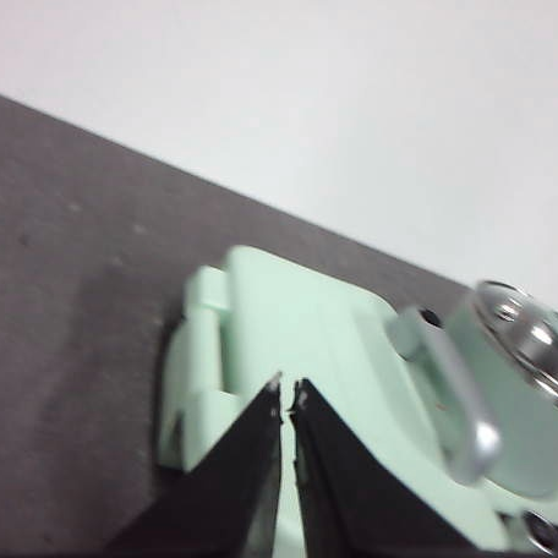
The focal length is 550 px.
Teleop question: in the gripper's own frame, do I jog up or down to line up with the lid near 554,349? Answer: down
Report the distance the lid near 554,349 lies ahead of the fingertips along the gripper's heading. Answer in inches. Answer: 10.7 in
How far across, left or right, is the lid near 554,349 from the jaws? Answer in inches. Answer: right 8.0 in
